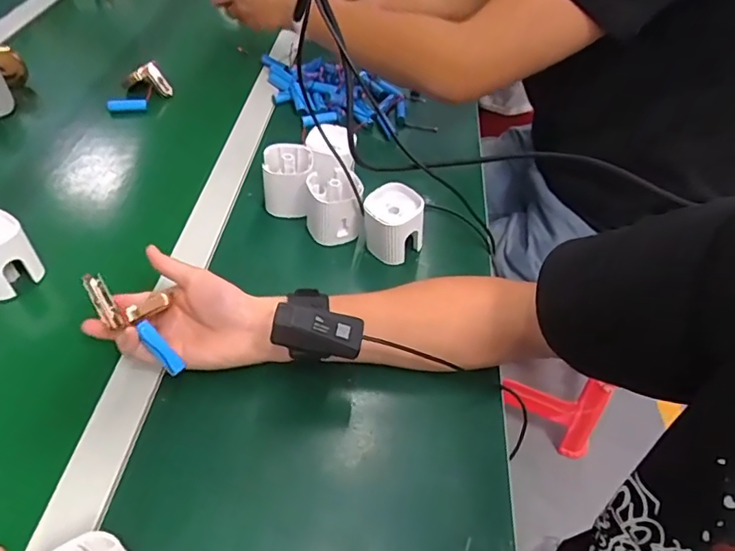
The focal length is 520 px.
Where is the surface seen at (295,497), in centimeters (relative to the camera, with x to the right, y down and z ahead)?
(-5.6, 17.1, 40.0)

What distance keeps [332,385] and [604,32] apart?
0.499 metres

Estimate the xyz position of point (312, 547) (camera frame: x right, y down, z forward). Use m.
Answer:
(-0.040, 0.198, 0.378)

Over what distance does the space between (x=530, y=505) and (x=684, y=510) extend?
1143mm

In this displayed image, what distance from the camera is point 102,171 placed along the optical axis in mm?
1239

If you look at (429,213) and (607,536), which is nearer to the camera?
(607,536)

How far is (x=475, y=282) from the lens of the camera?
1.508 feet

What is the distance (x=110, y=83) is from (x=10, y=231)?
1.415 m

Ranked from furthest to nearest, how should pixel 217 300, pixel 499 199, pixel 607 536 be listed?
1. pixel 499 199
2. pixel 217 300
3. pixel 607 536

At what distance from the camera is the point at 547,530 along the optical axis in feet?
4.333

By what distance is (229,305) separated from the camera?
42.8 centimetres

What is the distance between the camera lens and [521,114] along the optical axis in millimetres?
1337

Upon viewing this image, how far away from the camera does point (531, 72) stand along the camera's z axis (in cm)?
64.3

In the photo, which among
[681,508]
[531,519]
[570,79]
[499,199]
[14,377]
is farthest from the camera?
[531,519]

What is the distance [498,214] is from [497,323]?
56.0 cm

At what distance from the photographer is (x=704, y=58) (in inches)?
25.92

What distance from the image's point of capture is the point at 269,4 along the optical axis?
0.734 m

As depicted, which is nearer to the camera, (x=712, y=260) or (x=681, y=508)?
(x=712, y=260)

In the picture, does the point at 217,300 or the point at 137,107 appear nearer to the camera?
the point at 217,300

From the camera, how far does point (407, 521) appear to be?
0.393 m

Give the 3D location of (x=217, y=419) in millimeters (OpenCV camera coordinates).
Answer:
(-125, 119, 432)

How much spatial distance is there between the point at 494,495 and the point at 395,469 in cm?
7.8

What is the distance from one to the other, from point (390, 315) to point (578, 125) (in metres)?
0.443
